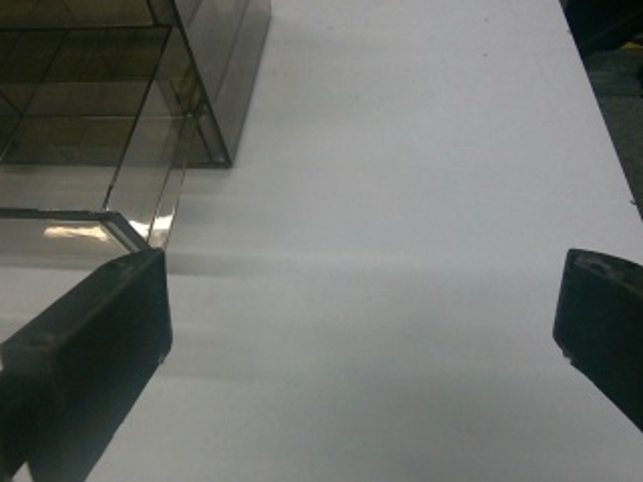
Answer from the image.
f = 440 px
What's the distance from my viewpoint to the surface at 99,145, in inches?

8.8 in

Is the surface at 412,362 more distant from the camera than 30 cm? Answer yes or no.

No

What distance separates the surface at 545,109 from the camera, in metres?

0.220 m

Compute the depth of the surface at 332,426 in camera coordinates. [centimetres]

14.4 cm

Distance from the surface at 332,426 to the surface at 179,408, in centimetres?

5.3 cm

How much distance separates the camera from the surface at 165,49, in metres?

0.156 m

